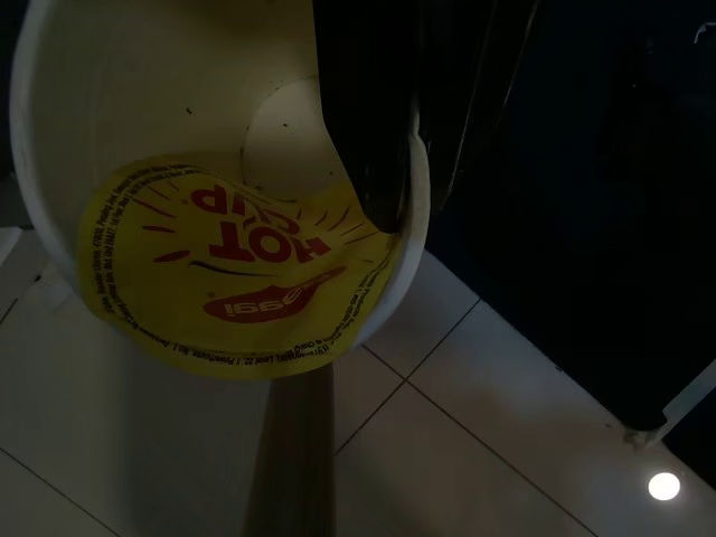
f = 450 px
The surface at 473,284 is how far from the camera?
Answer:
700 mm
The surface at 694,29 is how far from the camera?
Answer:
609 mm
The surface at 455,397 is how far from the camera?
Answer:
739 mm
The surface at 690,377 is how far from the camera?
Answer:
694 mm
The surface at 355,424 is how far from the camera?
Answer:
765 mm
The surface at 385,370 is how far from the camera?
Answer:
741 mm
